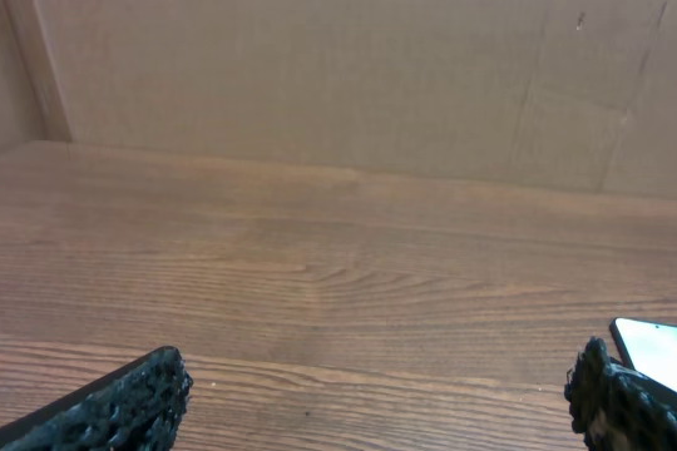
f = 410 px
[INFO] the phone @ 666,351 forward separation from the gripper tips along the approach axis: 17.8 cm
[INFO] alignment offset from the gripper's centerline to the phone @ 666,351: 22.6 cm right, then 16.2 cm down
